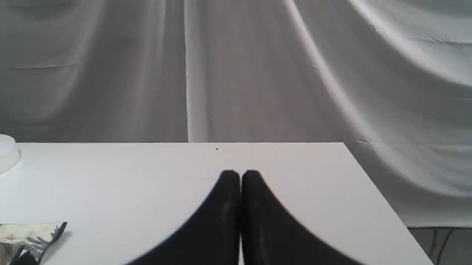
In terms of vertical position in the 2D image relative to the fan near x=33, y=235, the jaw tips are further up.
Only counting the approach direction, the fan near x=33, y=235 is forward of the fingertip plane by 25.0 cm.
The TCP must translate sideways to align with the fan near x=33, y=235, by 26.1 cm to the left.
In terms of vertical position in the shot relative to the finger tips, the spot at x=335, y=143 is further up.
